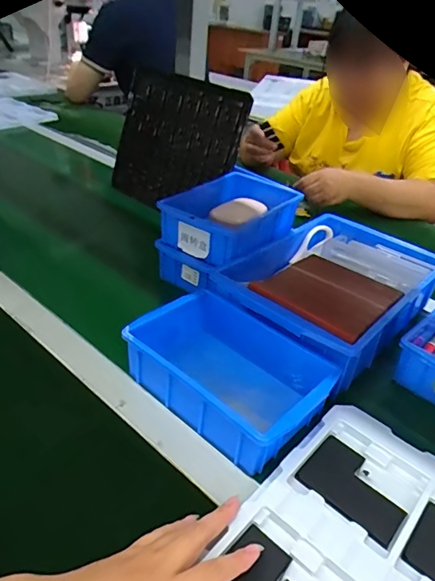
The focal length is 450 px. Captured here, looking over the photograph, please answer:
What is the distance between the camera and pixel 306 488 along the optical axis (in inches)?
15.89

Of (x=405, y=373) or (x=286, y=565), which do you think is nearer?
(x=286, y=565)

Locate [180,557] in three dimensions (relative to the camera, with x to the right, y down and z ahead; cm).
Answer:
(-2.6, 18.8, 31.9)

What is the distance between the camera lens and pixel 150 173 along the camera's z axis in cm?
97.4

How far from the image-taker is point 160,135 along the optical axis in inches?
37.07

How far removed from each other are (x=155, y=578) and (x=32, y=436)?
232 millimetres

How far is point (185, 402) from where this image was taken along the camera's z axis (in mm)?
460

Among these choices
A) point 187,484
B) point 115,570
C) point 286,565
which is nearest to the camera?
point 115,570

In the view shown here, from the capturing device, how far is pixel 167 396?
480 mm

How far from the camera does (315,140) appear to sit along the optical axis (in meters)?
1.282

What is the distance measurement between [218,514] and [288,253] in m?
0.423

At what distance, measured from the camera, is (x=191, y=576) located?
1.009 feet

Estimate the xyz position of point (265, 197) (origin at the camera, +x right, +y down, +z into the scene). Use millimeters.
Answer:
(81, -157, 759)

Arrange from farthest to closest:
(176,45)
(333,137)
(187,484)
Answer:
(333,137), (176,45), (187,484)

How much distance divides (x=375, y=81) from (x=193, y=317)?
87.3 centimetres

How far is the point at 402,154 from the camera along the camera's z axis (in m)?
1.101

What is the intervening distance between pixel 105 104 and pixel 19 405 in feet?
6.229

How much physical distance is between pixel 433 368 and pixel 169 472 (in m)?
0.342

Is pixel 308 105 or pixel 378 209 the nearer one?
pixel 378 209

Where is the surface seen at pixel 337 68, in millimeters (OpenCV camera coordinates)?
(293, -543, 1105)

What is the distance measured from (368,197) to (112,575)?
0.874 metres

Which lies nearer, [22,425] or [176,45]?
[22,425]

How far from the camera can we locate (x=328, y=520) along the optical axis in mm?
371
